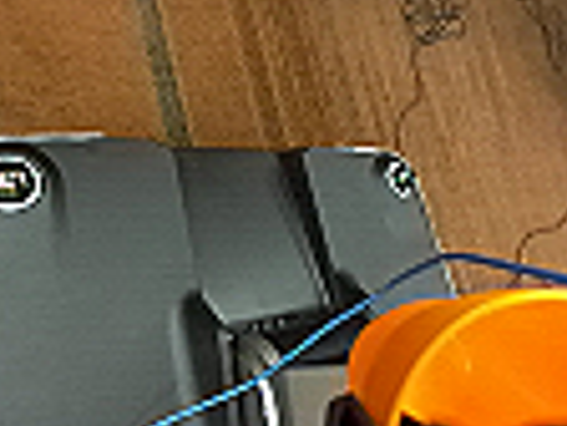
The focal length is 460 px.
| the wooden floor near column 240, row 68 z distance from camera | 975 mm. |
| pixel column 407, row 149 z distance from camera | 1131 mm. |
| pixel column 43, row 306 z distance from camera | 428 mm. |
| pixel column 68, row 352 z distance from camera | 425 mm. |
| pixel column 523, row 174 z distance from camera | 1352 mm. |
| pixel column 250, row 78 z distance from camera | 981 mm. |
